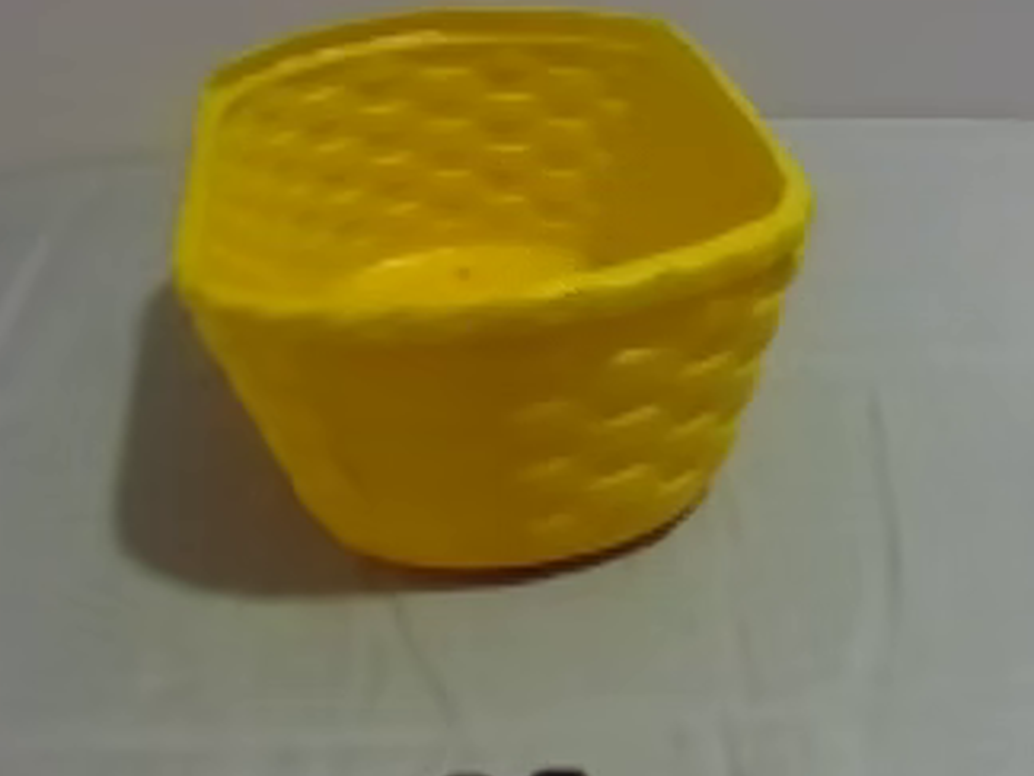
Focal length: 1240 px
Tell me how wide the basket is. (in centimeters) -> I'd put it at 17.1 cm.
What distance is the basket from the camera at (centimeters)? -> It's roughly 53.5 cm from the lens.
